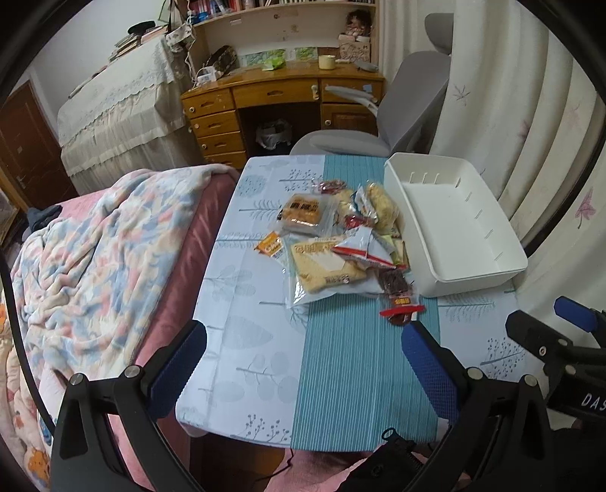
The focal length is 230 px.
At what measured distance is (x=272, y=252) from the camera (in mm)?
424

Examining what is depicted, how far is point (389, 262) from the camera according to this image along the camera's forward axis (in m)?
0.32

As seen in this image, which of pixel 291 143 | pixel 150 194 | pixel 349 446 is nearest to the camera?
pixel 349 446

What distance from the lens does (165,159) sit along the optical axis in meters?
1.30

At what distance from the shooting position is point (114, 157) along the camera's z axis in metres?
1.22

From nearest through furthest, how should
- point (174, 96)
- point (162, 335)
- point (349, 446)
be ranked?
point (349, 446)
point (162, 335)
point (174, 96)

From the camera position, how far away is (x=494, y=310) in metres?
0.34

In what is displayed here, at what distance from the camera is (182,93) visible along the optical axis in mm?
1110

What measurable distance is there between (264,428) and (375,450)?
173mm

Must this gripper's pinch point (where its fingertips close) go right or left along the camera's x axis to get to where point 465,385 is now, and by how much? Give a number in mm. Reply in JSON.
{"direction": "right", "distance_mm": 58}

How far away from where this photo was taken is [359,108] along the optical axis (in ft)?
3.58

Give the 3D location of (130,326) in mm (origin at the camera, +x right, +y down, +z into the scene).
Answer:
(-465, 190, 490)

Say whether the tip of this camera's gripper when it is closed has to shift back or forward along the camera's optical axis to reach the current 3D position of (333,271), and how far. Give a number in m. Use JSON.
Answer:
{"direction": "forward", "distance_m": 0.239}

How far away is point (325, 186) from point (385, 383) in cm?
40.4

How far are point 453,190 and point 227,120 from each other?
1289 millimetres

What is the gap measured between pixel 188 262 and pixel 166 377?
0.65 meters

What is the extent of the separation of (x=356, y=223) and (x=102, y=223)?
99.4cm

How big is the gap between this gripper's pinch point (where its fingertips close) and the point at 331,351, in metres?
0.25

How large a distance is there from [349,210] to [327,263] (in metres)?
0.14

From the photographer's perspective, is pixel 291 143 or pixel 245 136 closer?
pixel 245 136

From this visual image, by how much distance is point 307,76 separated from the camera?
95.8 centimetres

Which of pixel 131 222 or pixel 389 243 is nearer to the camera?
pixel 389 243

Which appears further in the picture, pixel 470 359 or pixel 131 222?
pixel 131 222

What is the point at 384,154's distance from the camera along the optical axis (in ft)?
1.96

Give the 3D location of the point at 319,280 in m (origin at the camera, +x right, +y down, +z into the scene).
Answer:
(0.027, 0.036, 0.362)

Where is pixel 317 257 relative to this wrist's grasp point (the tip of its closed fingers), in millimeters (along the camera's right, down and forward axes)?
(26, -34, 251)

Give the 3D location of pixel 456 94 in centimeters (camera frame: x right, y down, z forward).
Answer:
(39.3, -41.3, 38.2)
